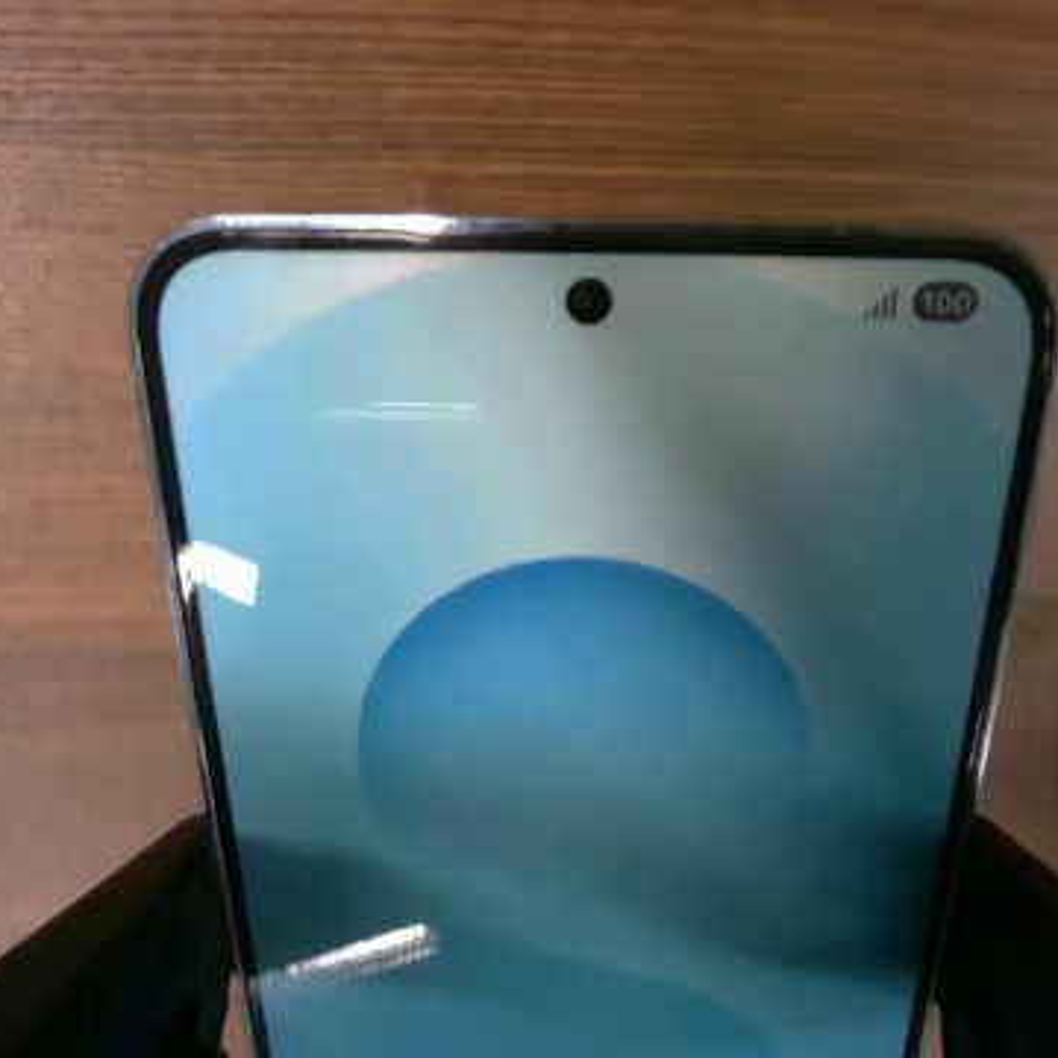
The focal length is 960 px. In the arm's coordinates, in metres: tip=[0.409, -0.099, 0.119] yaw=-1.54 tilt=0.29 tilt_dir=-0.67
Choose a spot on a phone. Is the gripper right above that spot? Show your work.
Phone: at (592, 589)
Where the gripper would land: (585, 868)
Gap right in the image ≈ -0.001 m
Gap up in the image ≈ 0.032 m
Image right, in the arm's axes = (cos(yaw), sin(yaw)) = (cos(-1.54), sin(-1.54)) = (0.031, -1.000)
Image up, in the arm's axes = (-sin(yaw), cos(yaw)) = (1.000, 0.031)
Move = gap right × image right + gap up × image up = -0.001 × (0.031, -1.000) + 0.032 × (1.000, 0.031) = (0.032, 0.002) m
Goal = tip + move = (0.409, -0.099) + (0.032, 0.002) = (0.441, -0.097) m
Distance to move = √(0.032² + 0.002²) = 0.032 m
Lined up (within 0.02 m)? 0.032 ≥ 0.02, so no
